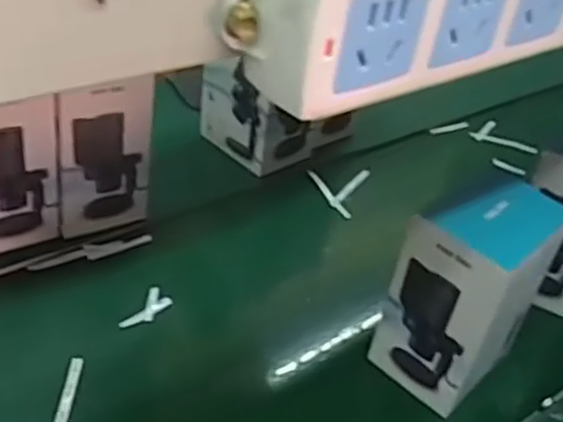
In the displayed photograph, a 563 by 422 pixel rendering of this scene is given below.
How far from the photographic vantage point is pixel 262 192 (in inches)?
47.54

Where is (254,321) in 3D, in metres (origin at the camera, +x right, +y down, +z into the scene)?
(-0.047, 0.198, 1.293)

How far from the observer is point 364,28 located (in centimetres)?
20.7

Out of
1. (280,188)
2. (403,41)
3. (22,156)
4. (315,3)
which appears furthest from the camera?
(280,188)

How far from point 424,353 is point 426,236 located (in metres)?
0.152

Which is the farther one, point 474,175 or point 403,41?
point 474,175

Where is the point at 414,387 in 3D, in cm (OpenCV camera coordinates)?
(15.5, 20.5, 83.6)

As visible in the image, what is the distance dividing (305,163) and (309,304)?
0.241 m

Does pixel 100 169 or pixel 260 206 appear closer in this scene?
pixel 100 169

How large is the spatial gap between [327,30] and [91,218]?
810 millimetres

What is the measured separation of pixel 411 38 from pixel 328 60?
34mm

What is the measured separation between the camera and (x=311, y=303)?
1.214 meters

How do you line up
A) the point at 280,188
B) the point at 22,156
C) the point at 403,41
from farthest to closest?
the point at 280,188 → the point at 22,156 → the point at 403,41

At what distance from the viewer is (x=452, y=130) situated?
1.314 meters

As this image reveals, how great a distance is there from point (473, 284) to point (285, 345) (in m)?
0.600

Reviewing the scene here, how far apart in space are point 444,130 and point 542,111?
0.925 ft

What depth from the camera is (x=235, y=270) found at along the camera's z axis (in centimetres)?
128.7

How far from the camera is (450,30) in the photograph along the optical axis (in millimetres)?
234

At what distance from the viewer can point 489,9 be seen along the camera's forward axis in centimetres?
23.8

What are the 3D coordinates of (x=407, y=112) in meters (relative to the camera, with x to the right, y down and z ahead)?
(0.228, -0.179, 1.281)

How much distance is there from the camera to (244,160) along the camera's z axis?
1.113 meters

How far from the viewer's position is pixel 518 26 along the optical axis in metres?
0.257

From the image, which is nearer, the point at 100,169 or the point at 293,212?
the point at 100,169
